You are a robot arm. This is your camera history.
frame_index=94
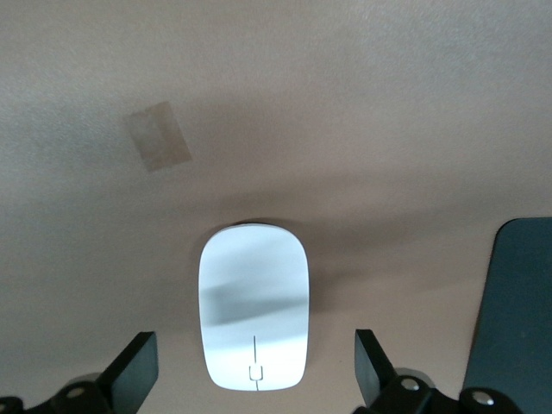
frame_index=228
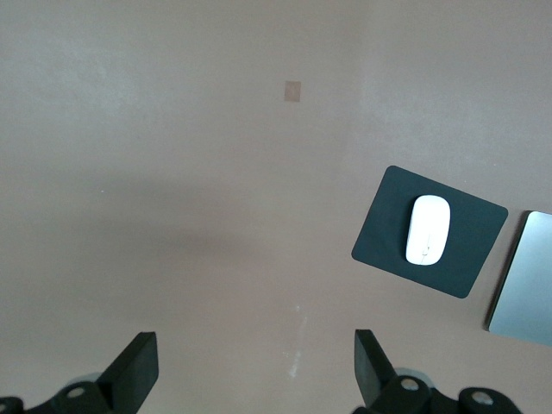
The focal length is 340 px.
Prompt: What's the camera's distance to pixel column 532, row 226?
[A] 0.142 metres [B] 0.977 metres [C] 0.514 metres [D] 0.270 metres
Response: C

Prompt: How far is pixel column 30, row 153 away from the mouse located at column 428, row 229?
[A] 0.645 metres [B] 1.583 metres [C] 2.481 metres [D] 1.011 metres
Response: A

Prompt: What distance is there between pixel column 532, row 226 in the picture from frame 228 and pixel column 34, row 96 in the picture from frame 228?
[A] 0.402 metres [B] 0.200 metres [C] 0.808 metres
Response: C

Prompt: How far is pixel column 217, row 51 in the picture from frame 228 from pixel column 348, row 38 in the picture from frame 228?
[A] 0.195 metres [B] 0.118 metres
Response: A

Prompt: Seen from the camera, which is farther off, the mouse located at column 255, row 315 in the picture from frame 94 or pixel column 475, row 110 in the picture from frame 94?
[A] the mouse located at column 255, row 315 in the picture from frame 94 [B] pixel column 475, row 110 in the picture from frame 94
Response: A

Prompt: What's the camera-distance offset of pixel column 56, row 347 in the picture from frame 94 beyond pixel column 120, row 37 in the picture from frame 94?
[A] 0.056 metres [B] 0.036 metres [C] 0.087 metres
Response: A

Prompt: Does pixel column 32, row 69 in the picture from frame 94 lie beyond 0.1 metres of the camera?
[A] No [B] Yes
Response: B

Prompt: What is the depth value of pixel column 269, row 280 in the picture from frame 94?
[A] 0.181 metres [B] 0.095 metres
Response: A

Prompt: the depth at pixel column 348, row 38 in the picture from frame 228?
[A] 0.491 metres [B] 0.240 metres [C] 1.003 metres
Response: A

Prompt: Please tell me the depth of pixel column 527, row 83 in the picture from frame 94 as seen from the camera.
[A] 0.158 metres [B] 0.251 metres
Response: A

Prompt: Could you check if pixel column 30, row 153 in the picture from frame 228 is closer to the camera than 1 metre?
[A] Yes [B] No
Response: A

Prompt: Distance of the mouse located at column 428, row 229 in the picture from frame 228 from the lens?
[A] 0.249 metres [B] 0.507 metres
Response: B

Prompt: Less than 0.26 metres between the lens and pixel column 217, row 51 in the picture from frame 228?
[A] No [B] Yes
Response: A

